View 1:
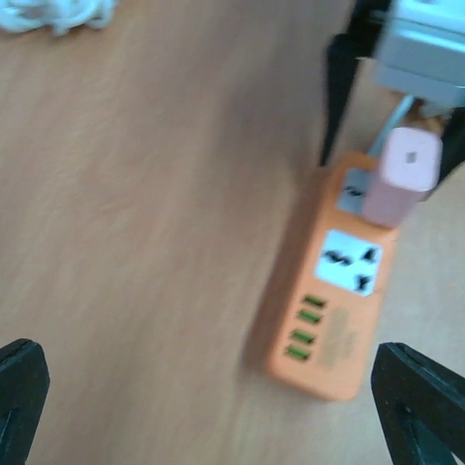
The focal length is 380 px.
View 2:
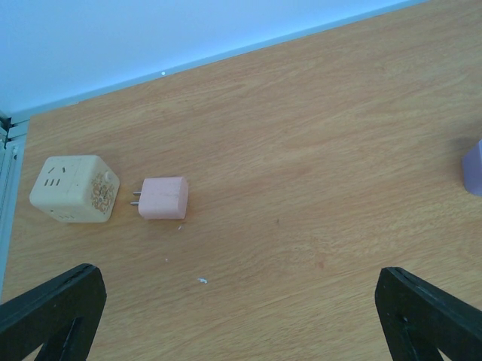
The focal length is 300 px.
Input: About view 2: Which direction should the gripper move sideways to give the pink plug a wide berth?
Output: right
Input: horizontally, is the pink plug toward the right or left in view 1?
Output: right
